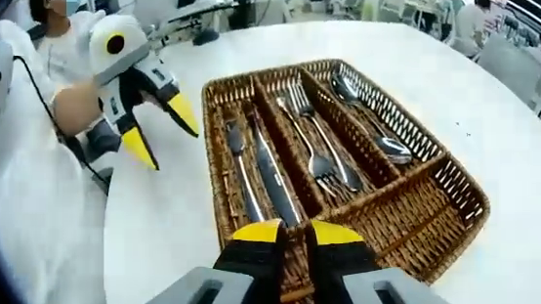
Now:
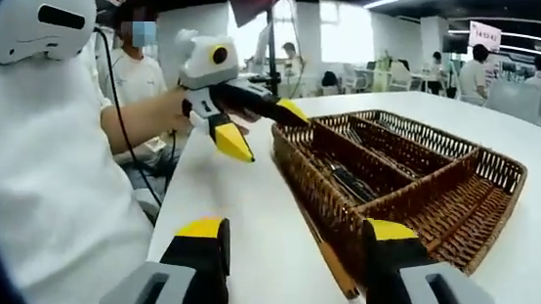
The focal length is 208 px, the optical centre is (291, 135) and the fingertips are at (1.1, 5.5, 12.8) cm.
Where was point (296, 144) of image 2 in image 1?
[233, 104]
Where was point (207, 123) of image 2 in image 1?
[116, 129]
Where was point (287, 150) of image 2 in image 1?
[214, 124]
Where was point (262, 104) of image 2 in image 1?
[159, 99]
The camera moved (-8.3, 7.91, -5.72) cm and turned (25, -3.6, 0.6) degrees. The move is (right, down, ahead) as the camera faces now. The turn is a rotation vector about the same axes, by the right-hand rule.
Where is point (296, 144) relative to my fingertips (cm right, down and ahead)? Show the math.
In image 1: (233, 104)
Lens distortion: small
Corrected for the turn = (233, 104) rotated by (-25, 3.6, -0.6) degrees = (246, 197)
Disparity in y = 197 − 144 = 53 px
Pixels from centre = 197 − 135 = 62 px
Depth = (focal length × move down − pixels from centre × move ahead) / disparity = (208 × 7.91 − 62 × (-5.72)) / 53 = (1645.28 − (-354.64)) / 53 = 1999.92 / 53 = 37.7 cm
Right of the camera = (x − centre x) × depth / focal length = (296 − 291) × 37.7 / 208 = 0.9 cm
Down from the camera = (y − centre y) × depth / focal length = (144 − 135) × 37.7 / 208 = 1.6 cm
From the fingertips = (right, down, depth) − fingertips = (0.9, 1.6, 37.7) − (1.1, 5.5, 12.8) = (-0.2, -3.9, 24.9) cm
If I closed now, would that point be between the fingertips? no
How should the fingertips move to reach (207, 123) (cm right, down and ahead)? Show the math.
In image 1: (116, 129)
Lens distortion: noticeable, but triangulation still works here
Corrected for the turn = (116, 129) rotated by (-25, 3.6, -0.6) degrees = (124, 225)
Disparity in y = 225 − 123 = 102 px
Pixels from centre = 225 − 135 = 90 px
Depth = (focal length × move down − pixels from centre × move ahead) / disparity = (208 × 7.91 − 90 × (-5.72)) / 102 = (1645.28 − (-514.8)) / 102 = 2160.08 / 102 = 21.2 cm
Right of the camera ≈ -9.1 cm
Down from the camera ≈ -1.2 cm
From the fingertips = (right, down, depth) − fingertips = (-9.1, -1.2, 21.2) − (1.1, 5.5, 12.8) = (-10.2, -6.7, 8.4) cm
If I closed now, would that point be between the fingertips? no
